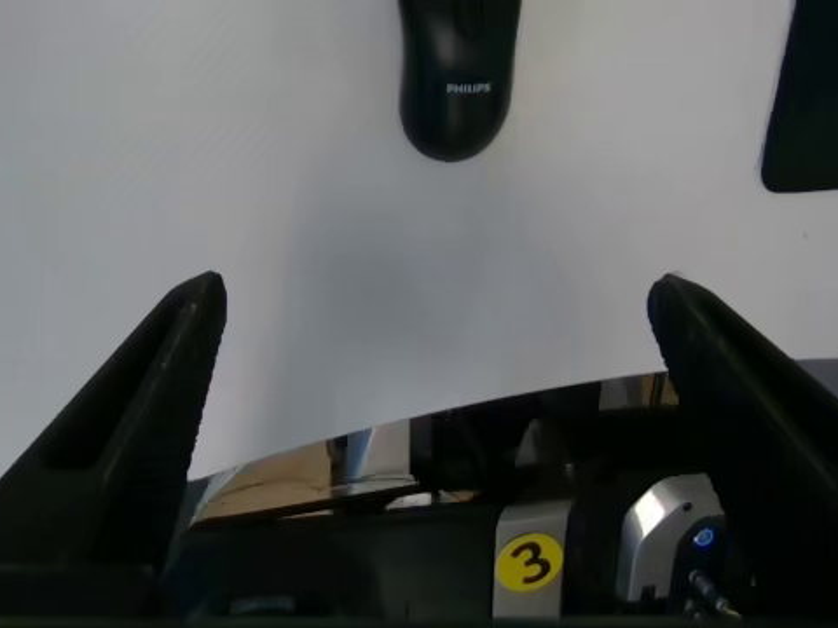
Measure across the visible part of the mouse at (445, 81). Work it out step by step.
Real span ≈ 5.2 cm
Opposite edges: (402, 81), (512, 81)
Span in pixels = 512 − 402 = 110 px
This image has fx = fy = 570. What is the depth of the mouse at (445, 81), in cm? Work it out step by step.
Depth = focal length × real span ÷ span in pixels = 570 × 5.2 ÷ 110 = 26.9 cm
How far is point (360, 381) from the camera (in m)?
0.34
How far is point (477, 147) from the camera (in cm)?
28.8
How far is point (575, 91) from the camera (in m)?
0.30
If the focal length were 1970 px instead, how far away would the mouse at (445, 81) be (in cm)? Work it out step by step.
Depth = focal length × real span ÷ span in pixels = 1970 × 5.2 ÷ 110 = 93.1 cm
